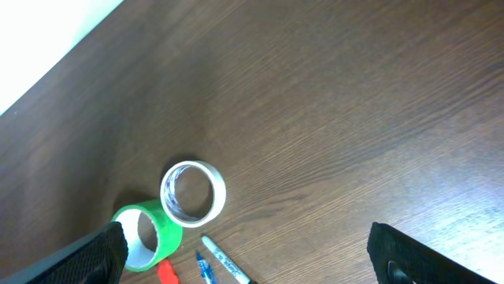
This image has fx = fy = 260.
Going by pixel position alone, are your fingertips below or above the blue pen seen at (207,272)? above
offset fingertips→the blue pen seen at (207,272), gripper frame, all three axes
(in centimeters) left 6.0cm, then down 24.4cm, then forward 17.5cm
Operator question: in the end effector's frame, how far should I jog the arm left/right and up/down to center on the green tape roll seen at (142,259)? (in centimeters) left 15.3cm, then down 23.3cm
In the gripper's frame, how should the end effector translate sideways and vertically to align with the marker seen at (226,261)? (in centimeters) left 3.3cm, then down 21.9cm
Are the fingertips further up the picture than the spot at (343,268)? yes
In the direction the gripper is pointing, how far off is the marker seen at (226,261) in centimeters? 17.4cm
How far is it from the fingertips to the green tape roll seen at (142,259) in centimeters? 33.5cm
